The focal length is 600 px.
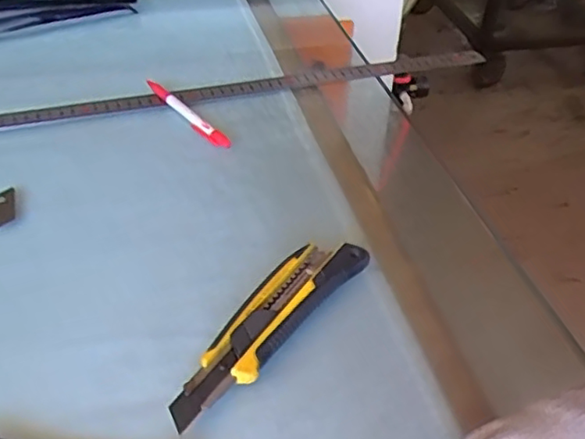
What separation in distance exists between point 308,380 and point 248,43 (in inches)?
24.55

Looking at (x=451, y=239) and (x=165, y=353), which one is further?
(x=451, y=239)

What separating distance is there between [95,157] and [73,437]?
264mm

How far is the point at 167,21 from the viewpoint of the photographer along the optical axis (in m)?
0.819

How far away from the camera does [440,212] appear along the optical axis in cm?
215.7

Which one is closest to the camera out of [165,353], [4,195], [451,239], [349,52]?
[165,353]

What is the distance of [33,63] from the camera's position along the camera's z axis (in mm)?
729

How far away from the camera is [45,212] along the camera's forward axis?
47.1 cm

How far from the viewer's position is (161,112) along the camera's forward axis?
578mm

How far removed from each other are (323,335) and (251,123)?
0.840ft

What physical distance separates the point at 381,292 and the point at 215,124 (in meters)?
0.239

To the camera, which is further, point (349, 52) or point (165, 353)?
point (349, 52)

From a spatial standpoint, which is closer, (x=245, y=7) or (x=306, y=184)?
(x=306, y=184)

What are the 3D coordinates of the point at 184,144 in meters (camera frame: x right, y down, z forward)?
(-0.094, -0.065, 0.533)

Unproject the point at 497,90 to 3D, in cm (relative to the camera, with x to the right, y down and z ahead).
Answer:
(89.7, -56.5, 258.9)

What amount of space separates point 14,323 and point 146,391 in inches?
4.07

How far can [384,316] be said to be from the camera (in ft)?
1.285

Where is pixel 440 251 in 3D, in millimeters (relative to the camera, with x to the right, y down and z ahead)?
(528, 115, 2120)

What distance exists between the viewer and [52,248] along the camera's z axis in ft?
1.444

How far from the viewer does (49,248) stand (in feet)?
1.445

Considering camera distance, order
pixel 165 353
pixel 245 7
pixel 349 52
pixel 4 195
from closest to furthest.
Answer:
pixel 165 353
pixel 4 195
pixel 245 7
pixel 349 52

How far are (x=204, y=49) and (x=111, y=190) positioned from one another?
15.72 inches

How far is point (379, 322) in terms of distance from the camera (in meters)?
0.387
